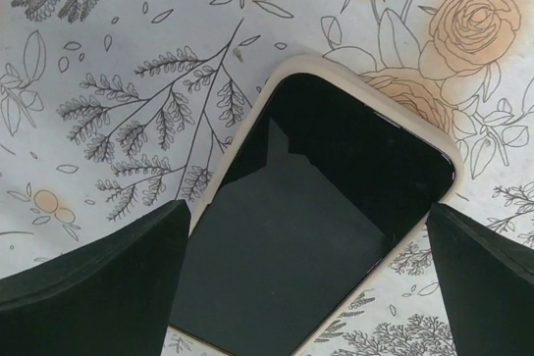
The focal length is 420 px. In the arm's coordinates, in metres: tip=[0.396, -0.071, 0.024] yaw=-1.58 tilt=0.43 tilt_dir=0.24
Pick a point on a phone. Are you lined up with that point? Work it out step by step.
Phone: pixel (339, 167)
Where the gripper would land: (312, 199)
Error right in the image ≈ 0.010 m
Error up in the image ≈ 0.014 m
Image right, in the arm's axes = (cos(yaw), sin(yaw)) = (cos(-1.58), sin(-1.58)) = (-0.009, -1.000)
Image up, in the arm's axes = (-sin(yaw), cos(yaw)) = (1.000, -0.009)
Move = error right × image right + error up × image up = 0.010 × (-0.009, -1.000) + 0.014 × (1.000, -0.009) = (0.014, -0.010) m
New position = tip + move = (0.396, -0.071) + (0.014, -0.010) = (0.410, -0.081) m
Length of the move = √(0.014² + (-0.010)²) = 0.017 m
Lined up (within 0.02 m)? 0.017 < 0.02, so yes
